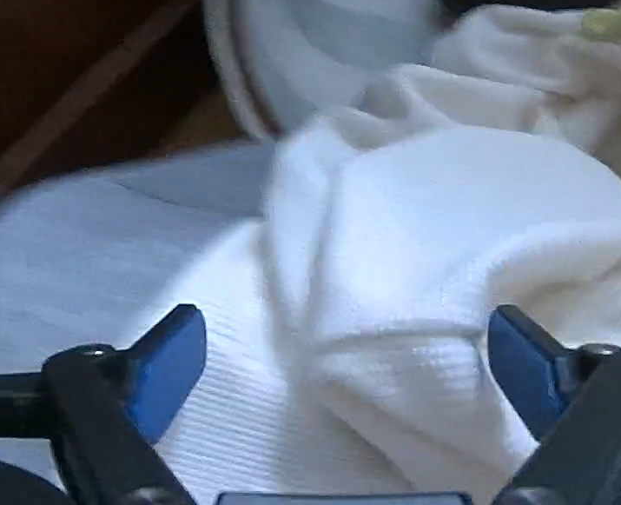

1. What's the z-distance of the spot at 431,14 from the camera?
487 mm.
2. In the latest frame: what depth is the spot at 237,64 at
473 mm.
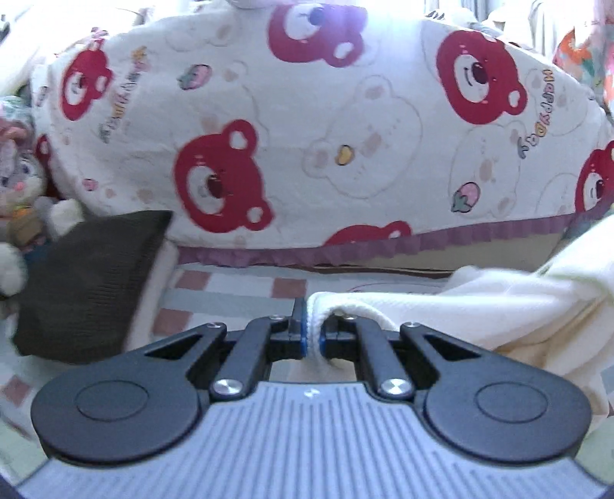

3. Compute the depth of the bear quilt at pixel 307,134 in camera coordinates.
548 mm.
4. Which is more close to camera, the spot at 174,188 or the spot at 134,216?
The spot at 134,216.
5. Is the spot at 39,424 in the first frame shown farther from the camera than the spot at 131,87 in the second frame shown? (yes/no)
No.
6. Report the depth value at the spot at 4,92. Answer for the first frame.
472 mm.
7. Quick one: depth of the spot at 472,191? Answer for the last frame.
569 mm.
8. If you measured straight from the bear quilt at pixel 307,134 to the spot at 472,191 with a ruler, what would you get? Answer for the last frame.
387 mm.
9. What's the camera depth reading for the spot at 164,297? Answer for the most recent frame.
514 mm.
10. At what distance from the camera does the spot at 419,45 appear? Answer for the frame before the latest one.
472 mm.
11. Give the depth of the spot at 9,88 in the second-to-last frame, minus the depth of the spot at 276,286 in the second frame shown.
-116 mm.
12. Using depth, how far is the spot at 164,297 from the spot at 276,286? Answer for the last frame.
238 mm.
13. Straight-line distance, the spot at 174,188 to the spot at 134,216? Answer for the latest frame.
135 mm.
